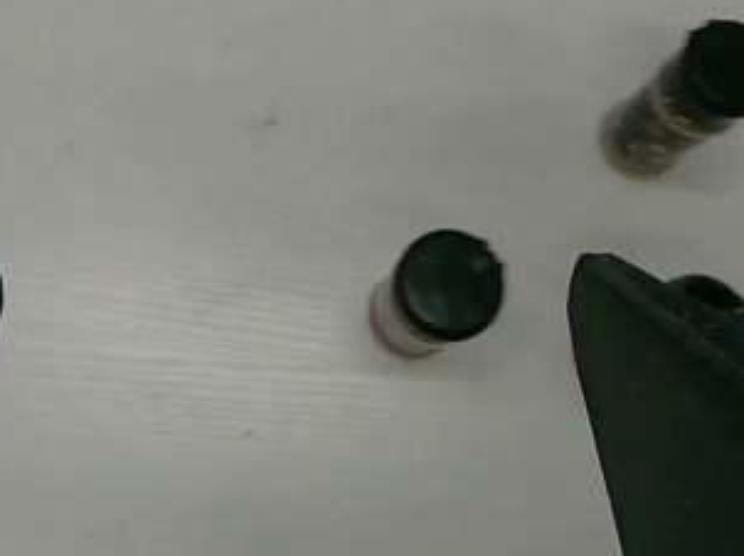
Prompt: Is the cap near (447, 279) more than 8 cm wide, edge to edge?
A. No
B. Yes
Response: A

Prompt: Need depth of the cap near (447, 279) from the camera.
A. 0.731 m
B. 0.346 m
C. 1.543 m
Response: B

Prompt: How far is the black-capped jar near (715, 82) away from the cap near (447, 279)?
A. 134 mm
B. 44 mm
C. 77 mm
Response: A

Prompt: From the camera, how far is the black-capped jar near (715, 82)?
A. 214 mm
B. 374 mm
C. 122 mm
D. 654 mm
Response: B

